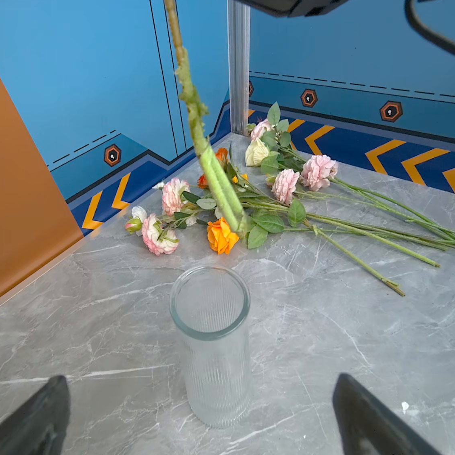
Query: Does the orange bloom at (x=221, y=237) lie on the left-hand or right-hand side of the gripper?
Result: Right.
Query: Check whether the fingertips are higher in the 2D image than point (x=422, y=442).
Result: Yes.
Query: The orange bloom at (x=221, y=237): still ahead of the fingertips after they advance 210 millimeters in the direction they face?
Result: Yes.
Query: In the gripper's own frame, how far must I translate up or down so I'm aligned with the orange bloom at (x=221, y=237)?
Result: Down 139 millimeters.
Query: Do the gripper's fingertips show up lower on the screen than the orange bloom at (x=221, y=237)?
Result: Yes.
